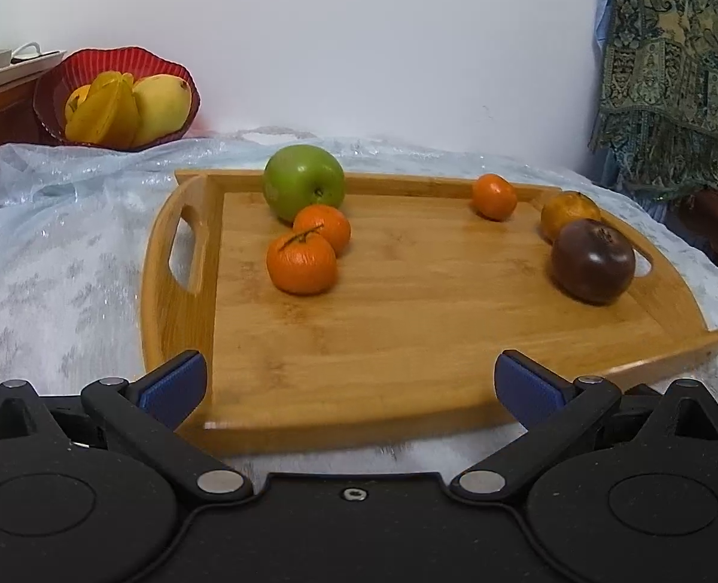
The camera is separated from the red bowl at pixel (99, 61) by 47.9 centimetres.
Depth-wise, of pixel (592, 19) and the green apple at pixel (304, 180), the nearer is the green apple at pixel (304, 180).
The range from the camera to the pale tablecloth at pixel (27, 299) is 22.8 centimetres.
The distance between the camera and pixel (63, 284) comes out to 24.2 centimetres.
The camera sees the dark purple fruit at pixel (593, 260) at a depth of 26.8 centimetres.
From the viewpoint of this photo, the wooden tray at pixel (416, 335) is 24.1 centimetres away.
Looking at pixel (714, 138) and pixel (494, 476), the one further back is pixel (714, 138).
A straight line from the patterned cloth at pixel (697, 42) to the red bowl at pixel (99, 61) would be 104.0 centimetres long.
